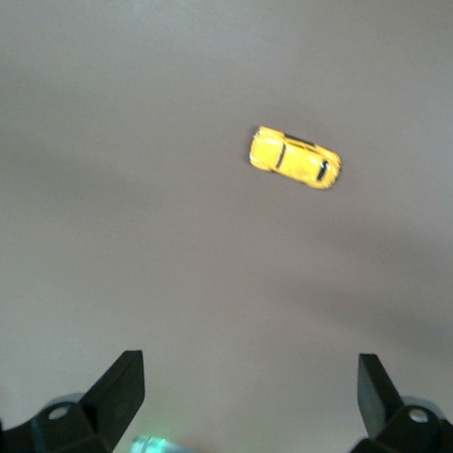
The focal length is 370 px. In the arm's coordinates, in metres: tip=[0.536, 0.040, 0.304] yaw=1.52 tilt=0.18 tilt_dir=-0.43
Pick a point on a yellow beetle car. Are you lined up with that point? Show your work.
Yellow beetle car: at (280, 153)
Going straight down, the gripper lands at: (283, 206)
Error right in the image ≈ -0.001 m
Error up in the image ≈ 0.068 m
Image right, in the arm's axes = (cos(yaw), sin(yaw)) = (cos(1.52), sin(1.52)) = (0.051, 0.999)
Image up, in the arm's axes = (-sin(yaw), cos(yaw)) = (-0.999, 0.051)
Move = error right × image right + error up × image up = -0.001 × (0.051, 0.999) + 0.068 × (-0.999, 0.051) = (-0.068, 0.002) m
Goal = tip + move = (0.536, 0.040) + (-0.068, 0.002) = (0.468, 0.042) m
Length of the move = √((-0.068)² + 0.002²) = 0.068 m
Lined up (within 0.02 m)? 0.068 ≥ 0.02, so no
